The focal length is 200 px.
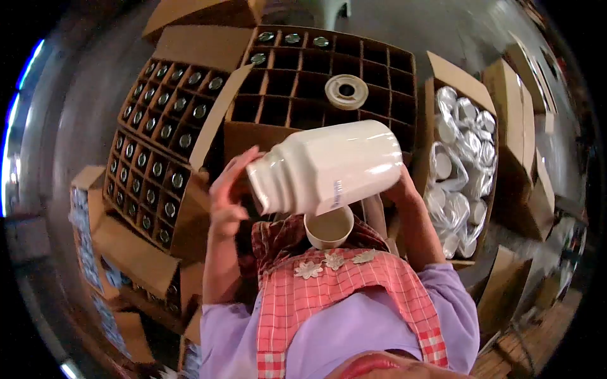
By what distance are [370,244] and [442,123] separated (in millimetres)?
528

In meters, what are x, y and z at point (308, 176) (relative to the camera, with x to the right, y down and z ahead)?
(0.010, -0.018, 0.244)

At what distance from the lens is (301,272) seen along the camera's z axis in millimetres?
270

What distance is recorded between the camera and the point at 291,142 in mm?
258

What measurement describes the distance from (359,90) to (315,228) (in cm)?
45.6

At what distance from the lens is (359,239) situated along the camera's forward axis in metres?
0.402

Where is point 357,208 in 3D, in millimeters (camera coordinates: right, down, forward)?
(122, 38, 407)

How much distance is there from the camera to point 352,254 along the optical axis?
0.311m

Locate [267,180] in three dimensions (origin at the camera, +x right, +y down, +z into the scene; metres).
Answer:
(-0.043, -0.013, 0.249)

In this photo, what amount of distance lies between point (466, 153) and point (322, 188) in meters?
0.645

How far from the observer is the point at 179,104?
0.603 metres

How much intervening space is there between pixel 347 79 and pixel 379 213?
0.448m

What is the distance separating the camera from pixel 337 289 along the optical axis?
0.246 meters

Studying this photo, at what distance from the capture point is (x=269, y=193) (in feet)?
0.829

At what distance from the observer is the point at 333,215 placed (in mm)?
416

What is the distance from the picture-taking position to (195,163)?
0.523m
